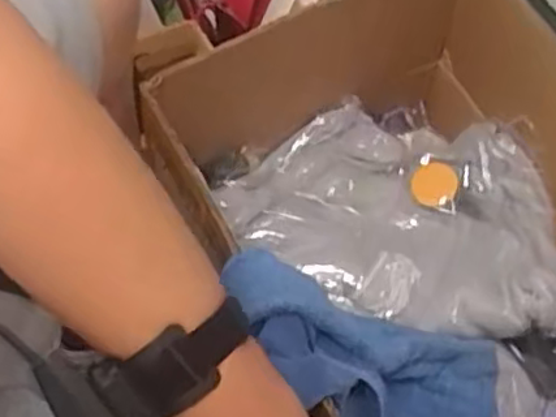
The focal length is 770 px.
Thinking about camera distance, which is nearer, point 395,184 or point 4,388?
point 4,388

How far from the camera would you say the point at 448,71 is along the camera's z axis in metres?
1.013

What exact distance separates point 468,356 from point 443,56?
421mm

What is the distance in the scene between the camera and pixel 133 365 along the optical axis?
14.59 inches

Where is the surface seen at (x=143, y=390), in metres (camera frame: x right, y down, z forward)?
(-0.064, 0.087, 0.371)

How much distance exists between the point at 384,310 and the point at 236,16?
49.2 cm

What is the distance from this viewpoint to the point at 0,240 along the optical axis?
348 mm

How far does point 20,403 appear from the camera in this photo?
516 millimetres

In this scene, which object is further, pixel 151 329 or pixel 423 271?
pixel 423 271

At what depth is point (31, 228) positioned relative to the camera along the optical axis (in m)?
0.343

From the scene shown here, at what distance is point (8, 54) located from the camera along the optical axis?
33.7cm

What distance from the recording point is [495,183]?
0.907m

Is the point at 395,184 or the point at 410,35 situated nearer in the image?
the point at 395,184

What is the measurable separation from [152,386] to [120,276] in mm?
59

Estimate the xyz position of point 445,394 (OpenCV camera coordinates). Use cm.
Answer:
(16.5, 18.2, 75.7)

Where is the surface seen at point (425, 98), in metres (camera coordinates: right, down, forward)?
(0.204, -0.152, 1.067)

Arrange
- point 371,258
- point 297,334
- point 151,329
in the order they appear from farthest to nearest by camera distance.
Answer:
point 371,258 → point 297,334 → point 151,329

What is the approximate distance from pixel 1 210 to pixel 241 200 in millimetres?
537

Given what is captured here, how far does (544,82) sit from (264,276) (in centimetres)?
47.3

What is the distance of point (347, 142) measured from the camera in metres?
0.932

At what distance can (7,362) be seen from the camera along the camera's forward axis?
1.695 feet

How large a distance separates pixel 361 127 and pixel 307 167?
0.085 metres

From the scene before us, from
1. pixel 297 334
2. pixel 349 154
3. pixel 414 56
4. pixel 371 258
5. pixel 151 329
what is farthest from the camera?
pixel 414 56
